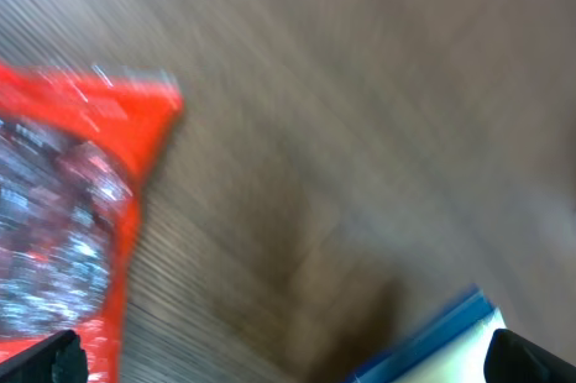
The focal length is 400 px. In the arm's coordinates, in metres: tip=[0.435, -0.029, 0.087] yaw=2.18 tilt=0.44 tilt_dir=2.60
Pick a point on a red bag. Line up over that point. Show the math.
Red bag: pixel (110, 114)
Where the gripper would land: (198, 227)
Error right in the image: about -0.032 m
Error up in the image: about 0.052 m
Image right, in the arm's axes = (cos(yaw), sin(yaw)) = (cos(2.18), sin(2.18)) = (-0.572, 0.820)
Image up, in the arm's axes = (-sin(yaw), cos(yaw)) = (-0.820, -0.572)
Move = error right * image right + error up * image up = -0.032 * (-0.572, 0.820) + 0.052 * (-0.820, -0.572) = (-0.024, -0.056) m
Target = tip + move = (0.435, -0.029) + (-0.024, -0.056) = (0.411, -0.085) m
Distance to move = sqrt((-0.024)^2 + (-0.056)^2) = 0.061 m
Lined up already (within 0.02 m)? 0.061 >= 0.02, so no
